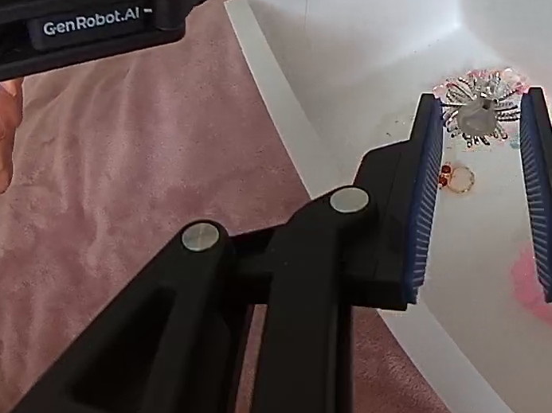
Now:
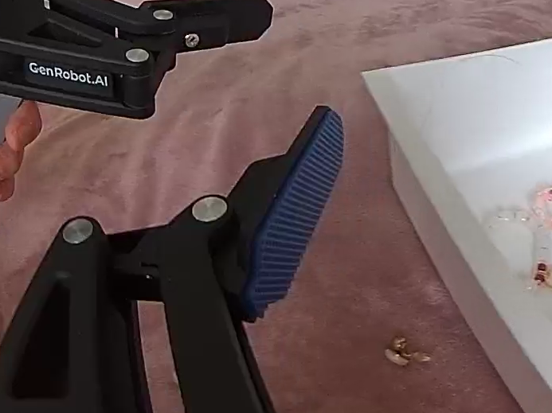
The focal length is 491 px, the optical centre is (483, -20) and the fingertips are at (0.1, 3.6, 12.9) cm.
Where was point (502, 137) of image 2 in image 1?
[392, 35]
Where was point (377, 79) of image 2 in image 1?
[240, 3]
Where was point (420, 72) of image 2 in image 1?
out of view
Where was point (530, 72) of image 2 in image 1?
out of view
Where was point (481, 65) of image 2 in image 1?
out of view
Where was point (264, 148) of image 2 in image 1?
[170, 101]
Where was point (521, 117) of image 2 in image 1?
[408, 11]
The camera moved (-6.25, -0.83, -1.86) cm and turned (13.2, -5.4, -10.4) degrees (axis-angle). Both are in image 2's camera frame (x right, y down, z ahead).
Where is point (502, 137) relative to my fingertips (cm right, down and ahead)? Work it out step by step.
In image 1: (392, 35)
Lens distortion: small
Without the rotation = (392, 35) rotated by (-13.2, 5.4, 10.4) degrees = (417, 138)
Parallax in x = 417 − 502 = -85 px
Pixels from centre = 417 − 483 = -66 px
Depth = (focal length × move right − pixels from centre × move ahead) ÷ parallax = (491 × (-6.25) − (-66) × (-1.86)) ÷ (-85) = (-3068.75 − 122.76) ÷ (-85) = -3191.51 ÷ (-85) = 37.5 cm
Right of the camera ≈ 1.5 cm
Down from the camera ≈ 12.4 cm
From the fingertips = (right, down, depth) − fingertips = (1.5, 12.4, 37.5) − (0.1, 3.6, 12.9) = (1.4, 8.8, 24.6) cm
Would closing now pinch that exact spot? no
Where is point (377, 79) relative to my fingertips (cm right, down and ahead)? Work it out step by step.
In image 1: (240, 3)
Lens distortion: too large to triangulate
Depth ≈ 29.3 cm
Right of the camera ≈ -6.5 cm
Down from the camera ≈ 6.1 cm
From the fingertips = (right, down, depth) − fingertips = (-6.5, 6.1, 29.3) − (0.1, 3.6, 12.9) = (-6.6, 2.5, 16.4) cm
Would closing now pinch that exact spot? no
